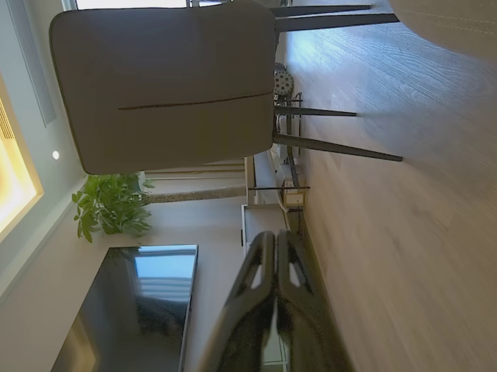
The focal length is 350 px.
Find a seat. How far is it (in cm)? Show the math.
Pixel: (164, 69)
Opposite edges: (221, 3), (229, 158)
Size in pixels = √((229 - 221)² + (158 - 3)²) = 155 px
Real size ≈ 39.0 cm
Depth = focal length × real size / size in pixels = 350 × 39.0 / 155 = 88.1 cm
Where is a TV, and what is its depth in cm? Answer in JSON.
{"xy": [122, 350], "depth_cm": 214.9}
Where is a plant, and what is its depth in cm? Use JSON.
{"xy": [110, 200], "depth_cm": 333.0}
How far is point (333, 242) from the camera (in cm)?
202.3
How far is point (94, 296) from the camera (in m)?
2.566
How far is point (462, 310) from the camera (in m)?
0.786
